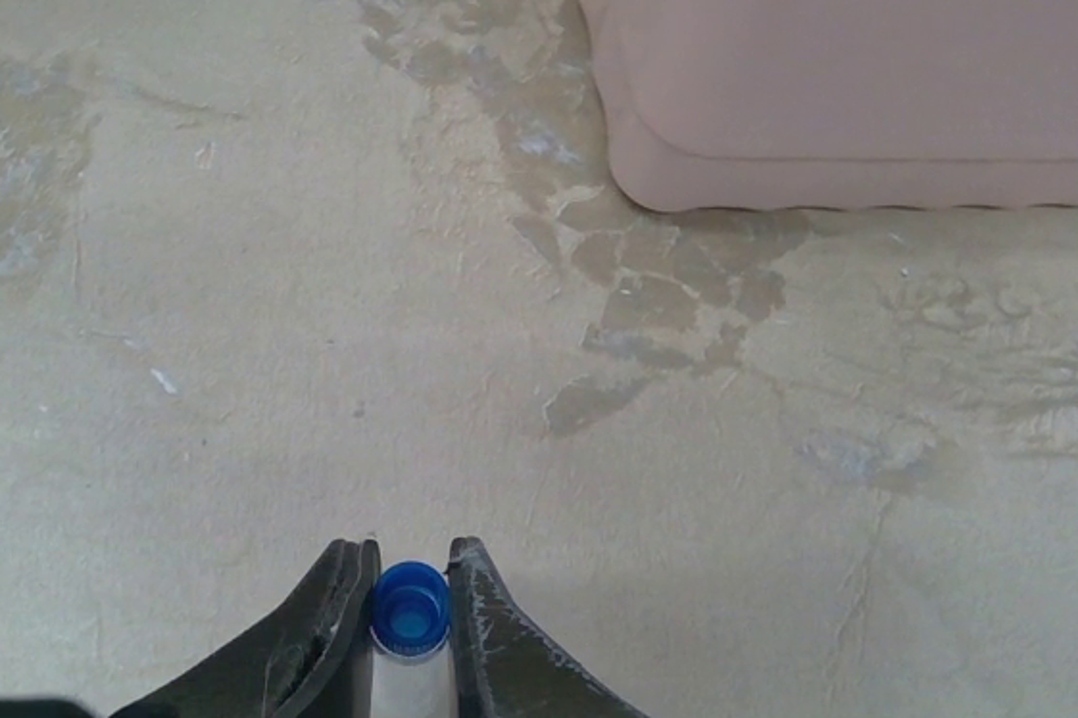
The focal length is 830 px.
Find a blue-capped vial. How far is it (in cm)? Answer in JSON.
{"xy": [412, 590], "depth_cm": 12.3}
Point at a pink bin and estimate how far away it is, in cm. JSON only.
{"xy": [825, 77], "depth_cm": 18.6}
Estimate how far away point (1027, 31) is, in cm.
17.4
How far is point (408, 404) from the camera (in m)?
0.229
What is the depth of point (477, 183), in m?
0.256
